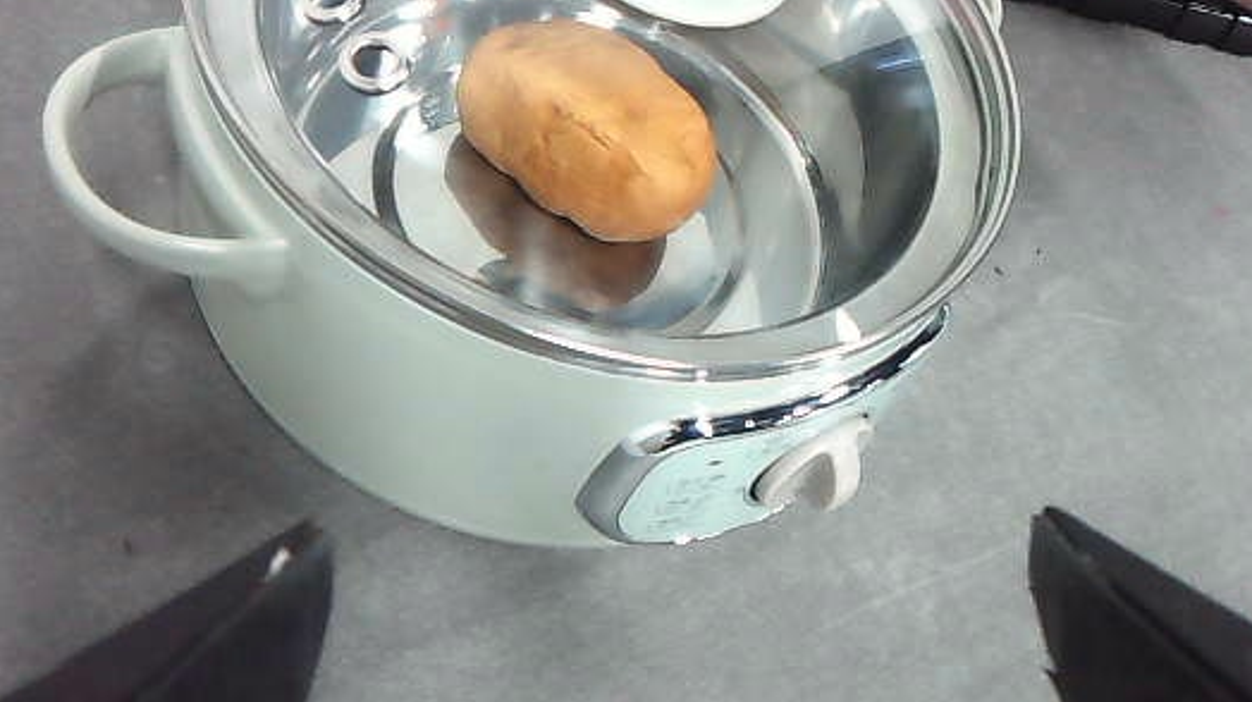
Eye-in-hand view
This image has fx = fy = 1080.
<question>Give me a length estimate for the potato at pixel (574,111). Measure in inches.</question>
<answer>My estimate is 3.5in.</answer>
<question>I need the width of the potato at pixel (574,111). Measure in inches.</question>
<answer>Close to 2.4in.</answer>
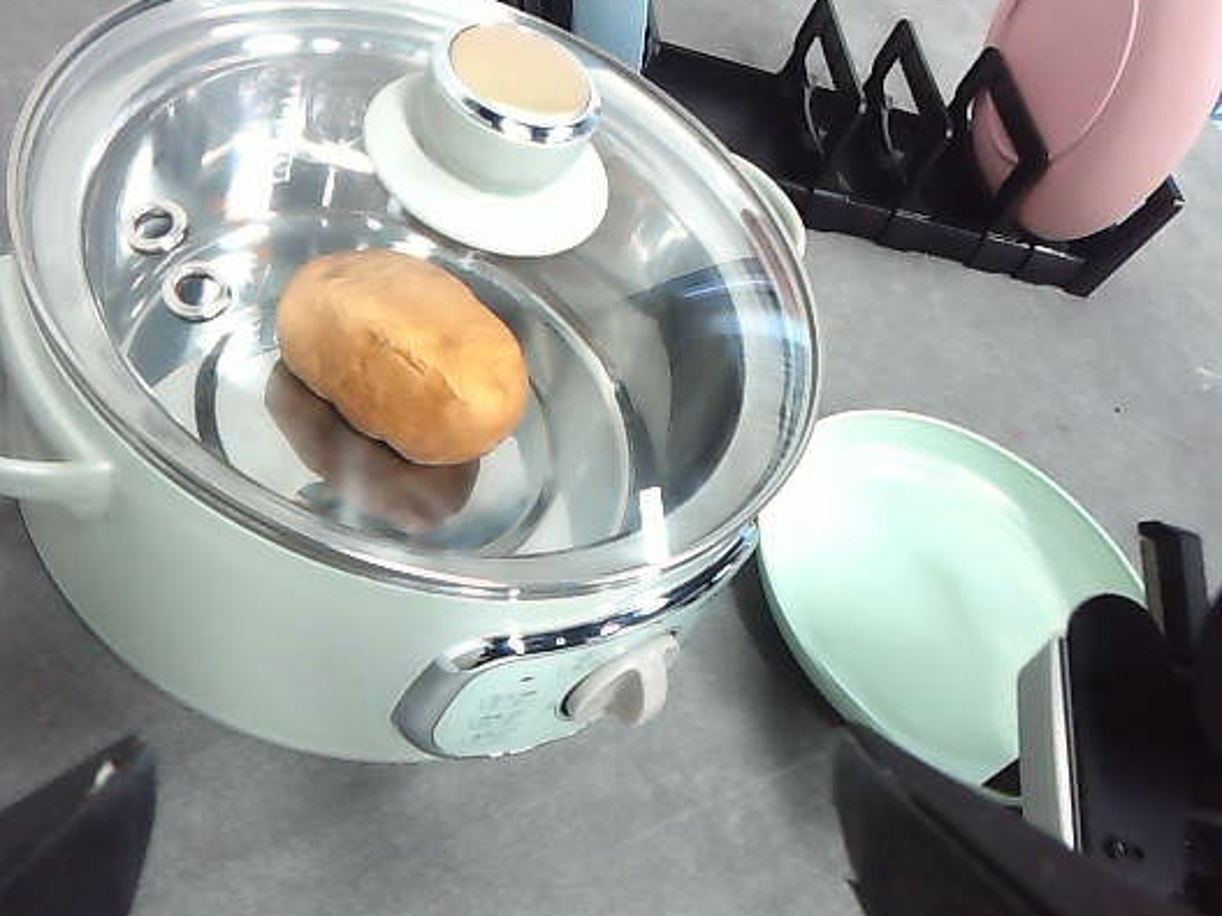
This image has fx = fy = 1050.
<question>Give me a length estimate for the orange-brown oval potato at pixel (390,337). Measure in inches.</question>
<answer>My estimate is 3.6in.</answer>
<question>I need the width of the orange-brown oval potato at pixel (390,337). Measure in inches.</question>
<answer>Close to 2.4in.</answer>
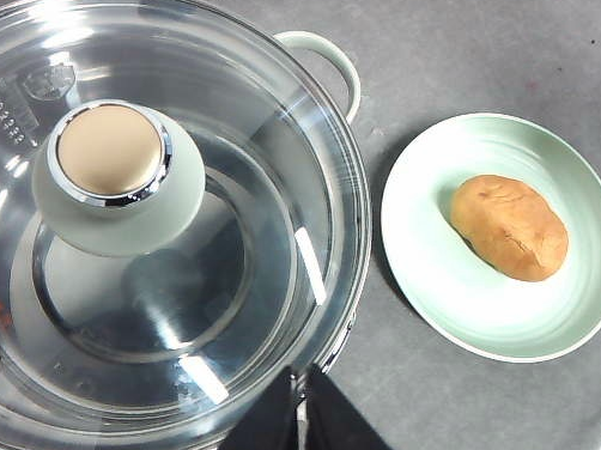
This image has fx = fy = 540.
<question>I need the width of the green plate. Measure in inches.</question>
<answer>Close to 8.1in.</answer>
